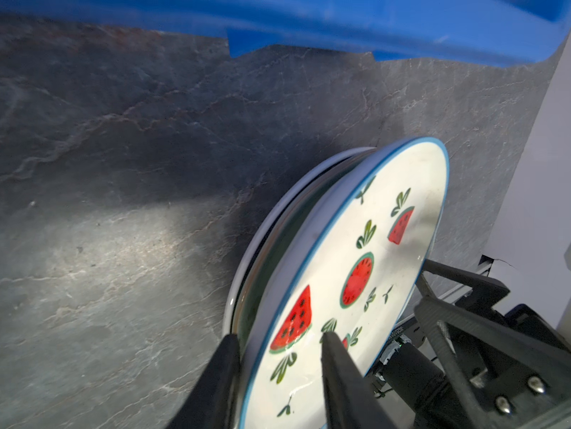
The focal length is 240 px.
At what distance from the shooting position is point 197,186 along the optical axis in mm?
138

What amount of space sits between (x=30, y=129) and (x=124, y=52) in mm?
49

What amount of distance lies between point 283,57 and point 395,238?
0.147 m

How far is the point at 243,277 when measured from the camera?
0.126m

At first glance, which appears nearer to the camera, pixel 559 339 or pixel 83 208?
pixel 83 208

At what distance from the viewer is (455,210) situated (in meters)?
0.332

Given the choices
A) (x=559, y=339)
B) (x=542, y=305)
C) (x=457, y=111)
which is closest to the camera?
(x=559, y=339)

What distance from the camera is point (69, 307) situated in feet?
0.407

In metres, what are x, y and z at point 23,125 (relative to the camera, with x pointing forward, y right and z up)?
(0.093, -0.106, 0.033)

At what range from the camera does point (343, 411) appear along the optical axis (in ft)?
0.216

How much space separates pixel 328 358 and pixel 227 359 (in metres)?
0.034

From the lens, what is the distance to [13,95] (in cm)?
8.8

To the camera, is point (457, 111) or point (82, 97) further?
point (457, 111)

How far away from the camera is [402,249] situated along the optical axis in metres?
0.210

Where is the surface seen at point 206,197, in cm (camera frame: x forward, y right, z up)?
(14.3, -4.8, 0.9)

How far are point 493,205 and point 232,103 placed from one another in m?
0.461

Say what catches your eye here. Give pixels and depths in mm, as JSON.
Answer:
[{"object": "watermelon plate", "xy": [367, 230], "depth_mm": 162}]

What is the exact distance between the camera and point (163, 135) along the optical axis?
4.73 inches
